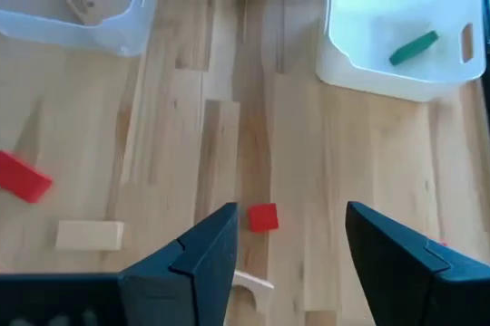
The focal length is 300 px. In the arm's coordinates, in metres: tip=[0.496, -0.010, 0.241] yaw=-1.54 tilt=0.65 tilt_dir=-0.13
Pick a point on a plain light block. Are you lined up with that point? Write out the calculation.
Plain light block: pixel (82, 234)
Spot straight below the gripper: (252, 238)
Gap right in the image ≈ -0.180 m
Gap up in the image ≈ 0.001 m
Image right, in the arm's axes = (cos(yaw), sin(yaw)) = (cos(-1.54), sin(-1.54)) = (0.031, -1.000)
Image up, in the arm's axes = (-sin(yaw), cos(yaw)) = (1.000, 0.031)
Move = gap right × image right + gap up × image up = -0.180 × (0.031, -1.000) + 0.001 × (1.000, 0.031) = (-0.005, 0.180) m
Target = tip + move = (0.496, -0.010) + (-0.005, 0.180) = (0.491, 0.170) m
Distance to move = √((-0.005)² + 0.180²) = 0.180 m
Lined up (within 0.02 m)? 0.180 ≥ 0.02, so no
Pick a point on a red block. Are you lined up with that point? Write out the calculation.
Red block: pixel (13, 175)
Spot straight below the gripper: (252, 238)
Gap right in the image ≈ -0.257 m
Gap up in the image ≈ 0.062 m
Image right, in the arm's axes = (cos(yaw), sin(yaw)) = (cos(-1.54), sin(-1.54)) = (0.031, -1.000)
Image up, in the arm's axes = (-sin(yaw), cos(yaw)) = (1.000, 0.031)
Move = gap right × image right + gap up × image up = -0.257 × (0.031, -1.000) + 0.062 × (1.000, 0.031) = (0.054, 0.259) m
Target = tip + move = (0.496, -0.010) + (0.054, 0.259) = (0.550, 0.249) m
Distance to move = √(0.054² + 0.259²) = 0.265 m
Lined up (within 0.02 m)? 0.265 ≥ 0.02, so no
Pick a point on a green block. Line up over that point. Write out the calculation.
Green block: pixel (418, 45)
Spot straight below the gripper: (252, 238)
Gap right in the image ≈ 0.228 m
Gap up in the image ≈ 0.265 m
Image right, in the arm's axes = (cos(yaw), sin(yaw)) = (cos(-1.54), sin(-1.54)) = (0.031, -1.000)
Image up, in the arm's axes = (-sin(yaw), cos(yaw)) = (1.000, 0.031)
Move = gap right × image right + gap up × image up = 0.228 × (0.031, -1.000) + 0.265 × (1.000, 0.031) = (0.272, -0.220) m
Target = tip + move = (0.496, -0.010) + (0.272, -0.220) = (0.768, -0.230) m
Distance to move = √(0.272² + (-0.220)²) = 0.350 m
Lined up to begin with (within 0.02 m)? 0.350 ≥ 0.02, so no
